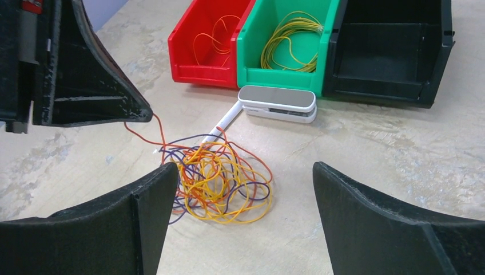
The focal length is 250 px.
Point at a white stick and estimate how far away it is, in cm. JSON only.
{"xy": [233, 112], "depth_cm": 36.7}
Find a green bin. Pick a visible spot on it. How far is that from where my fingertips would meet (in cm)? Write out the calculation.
Where the fingertips would meet: at (244, 166), depth ≈ 15.0 cm
Green bin: at (270, 11), depth ≈ 39.5 cm
Ahead = object depth − fingertip depth = 39.5 − 15.0 = 24.5 cm
Right of the fingertips ≈ 3.8 cm
Down from the fingertips ≈ -22.3 cm
Straight-line distance = √(ahead² + right² + down²) = √(24.5² + 3.8² + (-22.3)²) = 33.3 cm
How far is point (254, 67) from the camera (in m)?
0.379
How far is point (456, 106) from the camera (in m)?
0.294
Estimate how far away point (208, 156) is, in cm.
34.3
